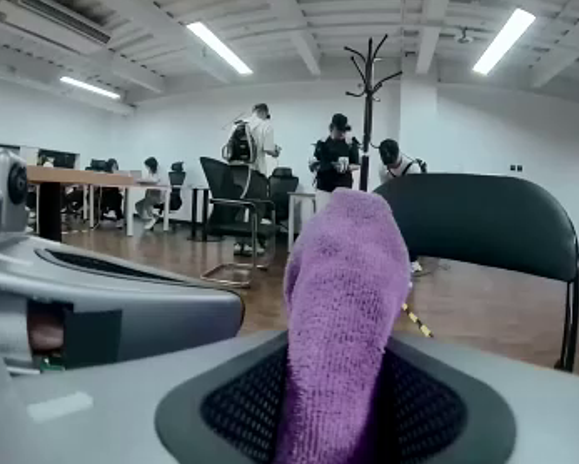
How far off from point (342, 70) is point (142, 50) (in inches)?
126.09

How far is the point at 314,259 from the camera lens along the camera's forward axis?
92 mm

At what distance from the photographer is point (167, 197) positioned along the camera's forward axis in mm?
4030

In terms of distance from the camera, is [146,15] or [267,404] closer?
[267,404]

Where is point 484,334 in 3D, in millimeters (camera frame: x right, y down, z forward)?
(1067, 622, 1120)

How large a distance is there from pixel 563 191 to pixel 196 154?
234.01 inches

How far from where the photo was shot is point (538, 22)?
136.6cm

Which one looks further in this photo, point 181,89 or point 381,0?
point 181,89

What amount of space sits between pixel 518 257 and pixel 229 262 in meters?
2.495

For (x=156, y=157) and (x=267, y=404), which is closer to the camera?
(x=267, y=404)

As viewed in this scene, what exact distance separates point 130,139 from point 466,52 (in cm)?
614.5

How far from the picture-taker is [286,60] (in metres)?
3.494

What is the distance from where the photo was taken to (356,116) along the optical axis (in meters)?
3.295

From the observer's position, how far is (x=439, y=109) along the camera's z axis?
291.3 cm

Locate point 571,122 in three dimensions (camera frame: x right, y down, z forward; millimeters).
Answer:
(4068, -1542, 2040)

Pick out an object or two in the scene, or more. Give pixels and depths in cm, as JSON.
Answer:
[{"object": "cloth", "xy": [347, 269], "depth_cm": 8.4}]

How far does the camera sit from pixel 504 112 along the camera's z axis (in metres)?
2.512

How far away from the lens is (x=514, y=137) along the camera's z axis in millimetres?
2510
